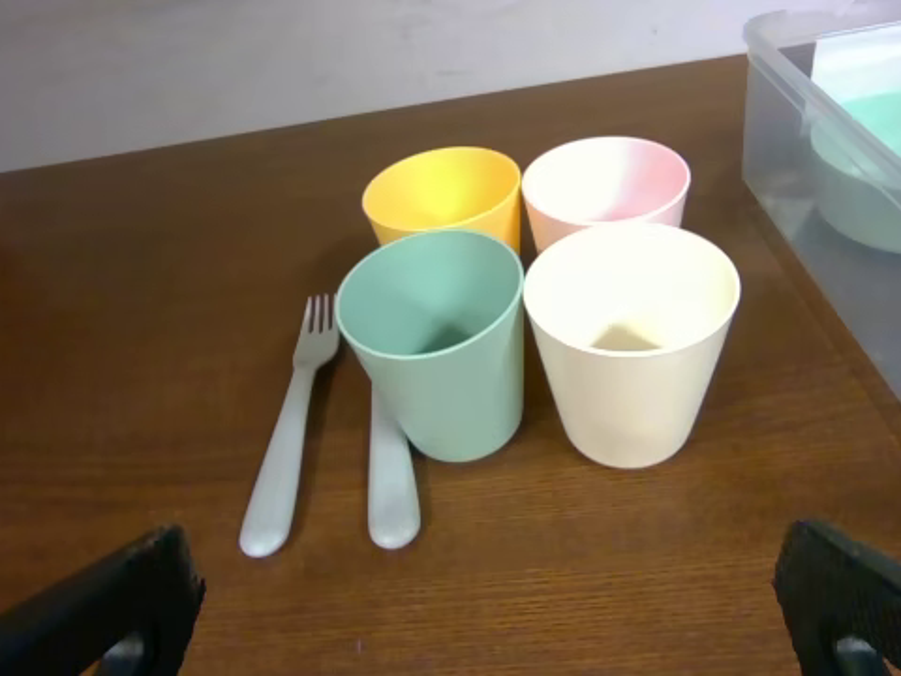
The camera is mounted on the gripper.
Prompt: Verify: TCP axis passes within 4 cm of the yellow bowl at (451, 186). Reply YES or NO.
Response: YES

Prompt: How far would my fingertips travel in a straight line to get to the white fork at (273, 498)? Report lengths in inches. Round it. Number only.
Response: 8

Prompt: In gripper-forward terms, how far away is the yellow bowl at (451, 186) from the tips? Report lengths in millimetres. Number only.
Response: 262

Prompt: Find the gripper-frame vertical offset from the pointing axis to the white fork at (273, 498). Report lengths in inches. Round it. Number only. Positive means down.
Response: 4

